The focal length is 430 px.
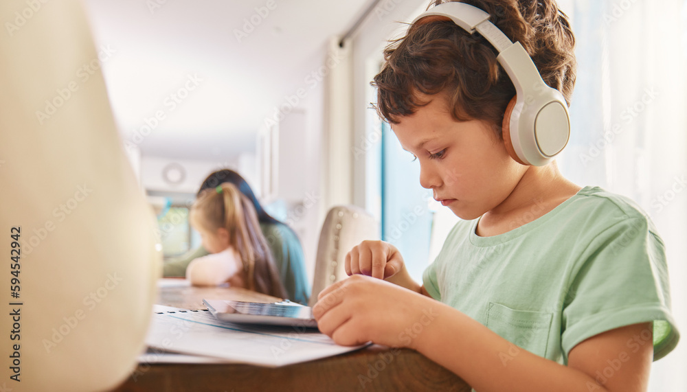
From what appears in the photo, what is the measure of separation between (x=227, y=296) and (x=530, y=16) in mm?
1005

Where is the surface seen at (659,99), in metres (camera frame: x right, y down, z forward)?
(0.73, -0.22, 1.00)

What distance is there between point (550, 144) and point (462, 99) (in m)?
0.14

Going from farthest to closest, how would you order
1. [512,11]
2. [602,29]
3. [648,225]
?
1. [602,29]
2. [512,11]
3. [648,225]

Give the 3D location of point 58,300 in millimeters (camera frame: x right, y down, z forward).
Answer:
(-161, 59, 244)

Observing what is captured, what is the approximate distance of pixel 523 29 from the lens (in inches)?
25.1

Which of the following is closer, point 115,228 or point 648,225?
point 115,228

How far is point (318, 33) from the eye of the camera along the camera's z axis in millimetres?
2949

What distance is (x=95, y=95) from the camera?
246 millimetres

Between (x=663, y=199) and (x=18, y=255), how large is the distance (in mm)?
1159

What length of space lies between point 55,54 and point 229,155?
6.82m

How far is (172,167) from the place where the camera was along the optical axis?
7062mm

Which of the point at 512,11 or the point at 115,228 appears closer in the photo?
the point at 115,228

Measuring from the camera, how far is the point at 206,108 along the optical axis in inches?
172

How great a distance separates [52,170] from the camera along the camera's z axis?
24cm

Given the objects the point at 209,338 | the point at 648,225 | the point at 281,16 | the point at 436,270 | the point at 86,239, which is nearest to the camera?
the point at 86,239

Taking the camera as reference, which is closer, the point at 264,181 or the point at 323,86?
the point at 323,86

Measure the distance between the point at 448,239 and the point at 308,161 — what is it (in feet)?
11.1

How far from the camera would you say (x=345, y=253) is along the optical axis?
5.33ft

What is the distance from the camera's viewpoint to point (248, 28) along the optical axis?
2.82m

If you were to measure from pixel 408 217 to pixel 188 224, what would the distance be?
6071 millimetres

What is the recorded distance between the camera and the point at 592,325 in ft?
1.46

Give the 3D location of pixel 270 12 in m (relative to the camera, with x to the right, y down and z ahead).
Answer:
(-0.45, -1.12, 2.65)
